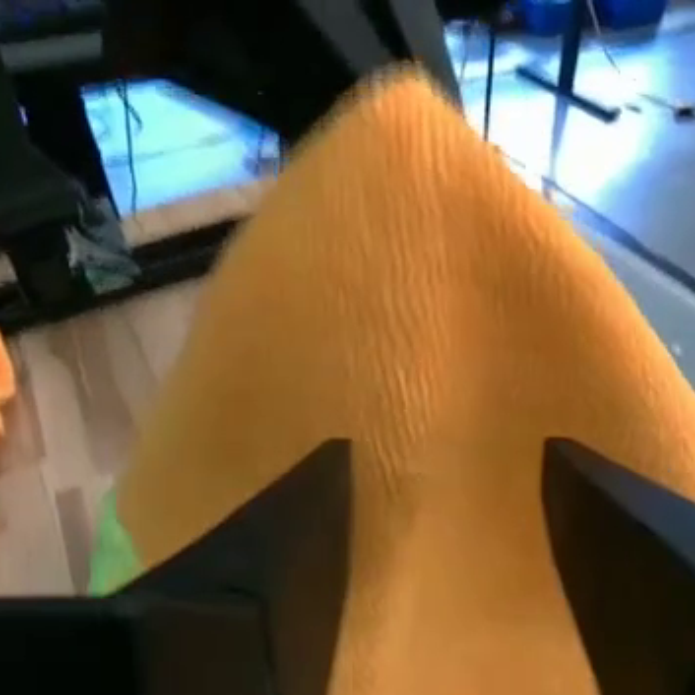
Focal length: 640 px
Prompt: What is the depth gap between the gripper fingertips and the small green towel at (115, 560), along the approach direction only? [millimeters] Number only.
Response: 250

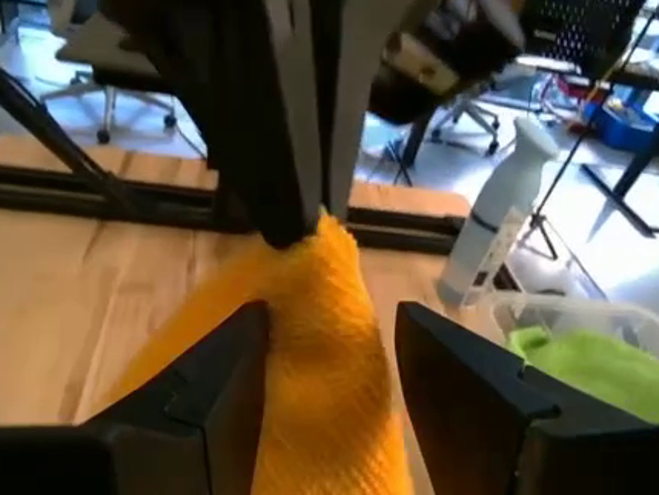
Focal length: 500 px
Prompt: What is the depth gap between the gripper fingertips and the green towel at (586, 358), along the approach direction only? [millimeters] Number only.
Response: 244

